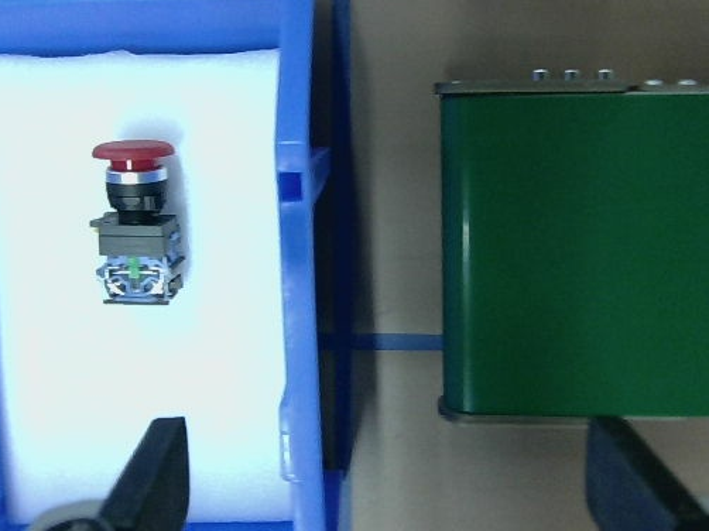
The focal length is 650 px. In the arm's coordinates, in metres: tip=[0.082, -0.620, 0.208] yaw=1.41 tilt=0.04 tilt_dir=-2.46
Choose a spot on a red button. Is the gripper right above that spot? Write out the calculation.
Red button: at (130, 156)
Going straight down, the gripper lands at: (379, 264)
Gap right in the image ≈ -0.115 m
Gap up in the image ≈ 0.065 m
Image right, in the arm's axes = (cos(yaw), sin(yaw)) = (cos(1.41), sin(1.41)) = (0.160, 0.987)
Image up, in the arm's axes = (-sin(yaw), cos(yaw)) = (-0.987, 0.160)
Move = gap right × image right + gap up × image up = -0.115 × (0.160, 0.987) + 0.065 × (-0.987, 0.160) = (-0.083, -0.103) m
New position = tip + move = (0.082, -0.620) + (-0.083, -0.103) = (-0.001, -0.723) m
Distance to move = √((-0.083)² + (-0.103)²) = 0.132 m
Lined up (within 0.02 m)? 0.132 ≥ 0.02, so no
